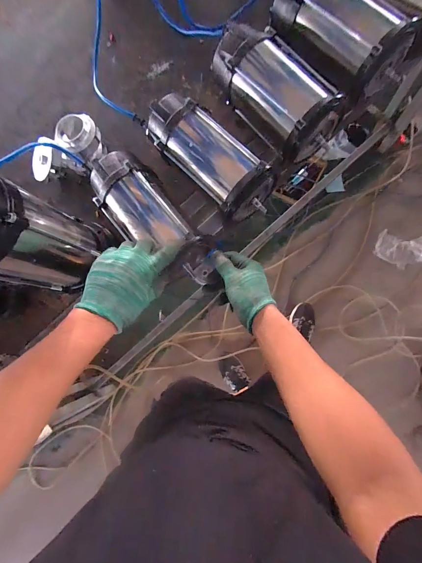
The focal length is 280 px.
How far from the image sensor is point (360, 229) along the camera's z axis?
4.339ft

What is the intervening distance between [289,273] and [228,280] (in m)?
0.951

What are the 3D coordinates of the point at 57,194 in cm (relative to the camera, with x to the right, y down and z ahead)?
(-36.9, -20.8, 66.0)

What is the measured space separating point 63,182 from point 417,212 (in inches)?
60.18

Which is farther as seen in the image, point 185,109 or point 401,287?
point 401,287

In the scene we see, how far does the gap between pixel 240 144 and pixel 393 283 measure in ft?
3.961

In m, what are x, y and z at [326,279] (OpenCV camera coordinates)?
(0.545, -0.008, 1.303)

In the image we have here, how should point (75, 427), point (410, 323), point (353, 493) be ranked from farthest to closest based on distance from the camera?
1. point (75, 427)
2. point (410, 323)
3. point (353, 493)

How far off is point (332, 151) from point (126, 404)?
5.269 feet

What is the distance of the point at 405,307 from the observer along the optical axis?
1.282 metres

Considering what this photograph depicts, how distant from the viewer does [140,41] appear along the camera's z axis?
694 millimetres

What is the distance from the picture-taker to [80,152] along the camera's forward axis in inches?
23.60

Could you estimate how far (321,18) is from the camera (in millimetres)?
494

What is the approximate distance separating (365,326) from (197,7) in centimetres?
126.7

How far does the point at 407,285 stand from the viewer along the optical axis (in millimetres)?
1284

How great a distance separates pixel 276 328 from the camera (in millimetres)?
395

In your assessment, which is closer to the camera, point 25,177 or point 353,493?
point 353,493

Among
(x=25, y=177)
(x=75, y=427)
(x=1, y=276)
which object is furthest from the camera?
(x=75, y=427)

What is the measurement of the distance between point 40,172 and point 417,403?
62.19 inches

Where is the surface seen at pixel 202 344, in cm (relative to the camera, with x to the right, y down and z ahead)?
(-4.0, 31.3, 137.6)

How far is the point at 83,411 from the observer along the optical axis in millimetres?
1192

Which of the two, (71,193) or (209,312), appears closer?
(71,193)

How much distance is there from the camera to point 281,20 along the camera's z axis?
535mm
